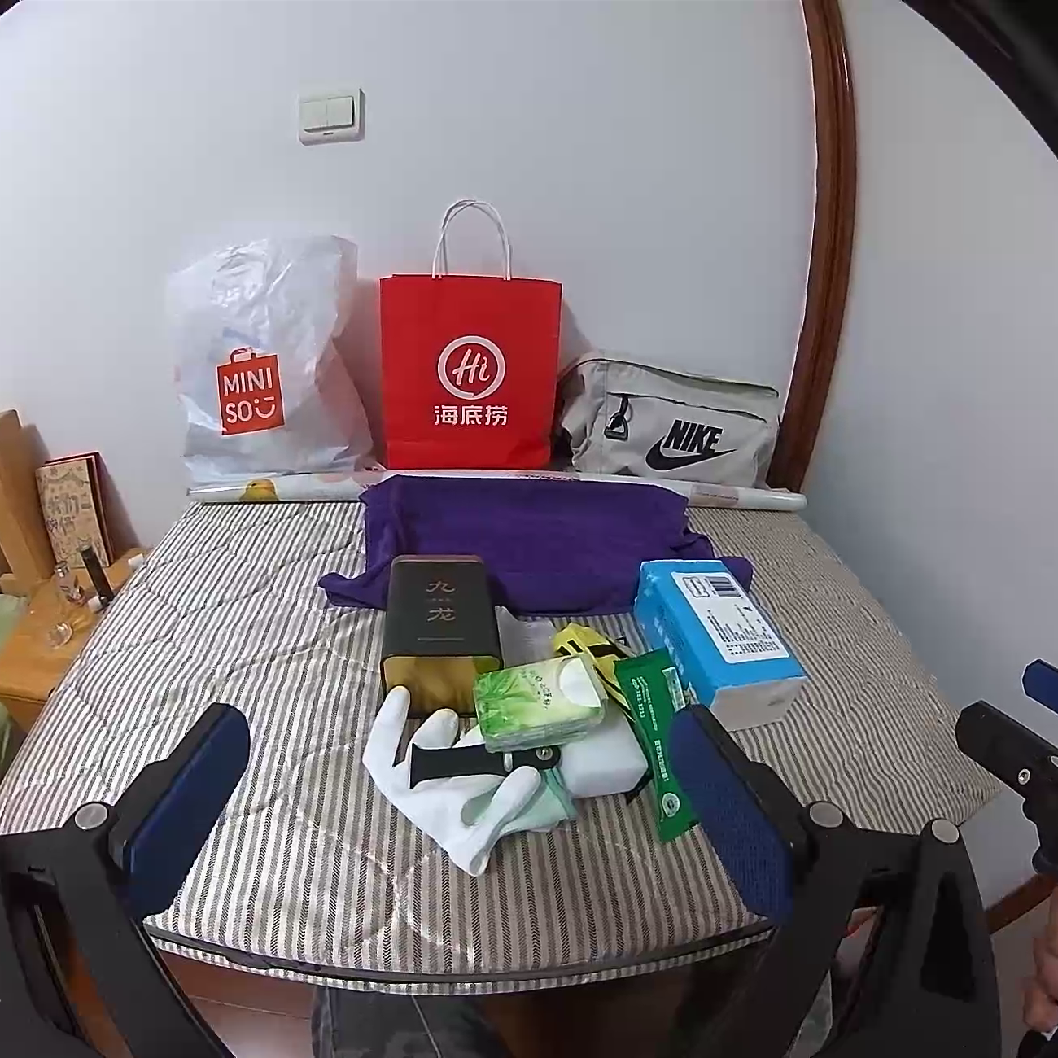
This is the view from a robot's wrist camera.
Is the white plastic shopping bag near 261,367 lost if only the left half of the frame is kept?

no

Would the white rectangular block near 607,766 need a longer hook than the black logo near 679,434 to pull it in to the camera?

no

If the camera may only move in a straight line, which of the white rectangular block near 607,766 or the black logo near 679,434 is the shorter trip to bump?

the white rectangular block

